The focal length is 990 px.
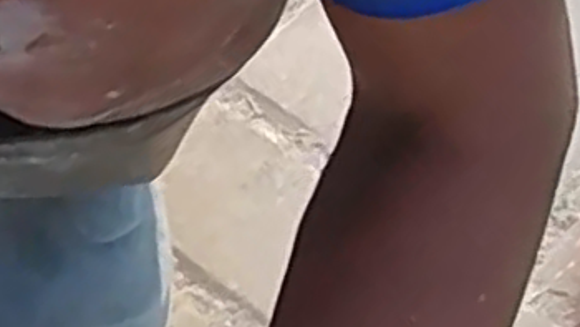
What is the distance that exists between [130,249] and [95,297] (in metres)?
0.03

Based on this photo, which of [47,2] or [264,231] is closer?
[47,2]

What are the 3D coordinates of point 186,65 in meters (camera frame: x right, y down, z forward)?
(-0.019, -0.018, 0.184)

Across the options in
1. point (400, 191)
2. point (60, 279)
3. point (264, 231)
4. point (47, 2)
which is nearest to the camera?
point (47, 2)

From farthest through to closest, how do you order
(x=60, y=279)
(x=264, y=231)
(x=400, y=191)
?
(x=264, y=231) → (x=60, y=279) → (x=400, y=191)

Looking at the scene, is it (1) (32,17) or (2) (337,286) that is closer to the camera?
(1) (32,17)

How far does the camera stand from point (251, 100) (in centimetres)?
60.2

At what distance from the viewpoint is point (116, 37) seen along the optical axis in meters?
0.17

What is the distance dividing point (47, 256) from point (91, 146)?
0.23 meters

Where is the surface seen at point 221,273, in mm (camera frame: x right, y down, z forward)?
(-38, 60, 548)

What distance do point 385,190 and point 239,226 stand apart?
27.6 centimetres

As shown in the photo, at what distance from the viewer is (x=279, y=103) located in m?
0.60

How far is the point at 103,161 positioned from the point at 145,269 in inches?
8.31

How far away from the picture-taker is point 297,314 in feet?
1.08

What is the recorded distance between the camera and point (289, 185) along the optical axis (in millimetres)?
573

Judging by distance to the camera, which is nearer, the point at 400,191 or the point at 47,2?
the point at 47,2

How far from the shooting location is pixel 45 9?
0.522 feet

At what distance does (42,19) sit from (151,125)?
12.5 centimetres

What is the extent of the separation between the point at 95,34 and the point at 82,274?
34.8 cm

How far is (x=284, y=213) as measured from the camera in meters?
0.56

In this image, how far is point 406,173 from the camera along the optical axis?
0.943ft

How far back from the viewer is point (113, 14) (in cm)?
16.1

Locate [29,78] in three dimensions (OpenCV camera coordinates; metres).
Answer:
(-0.045, -0.015, 0.175)
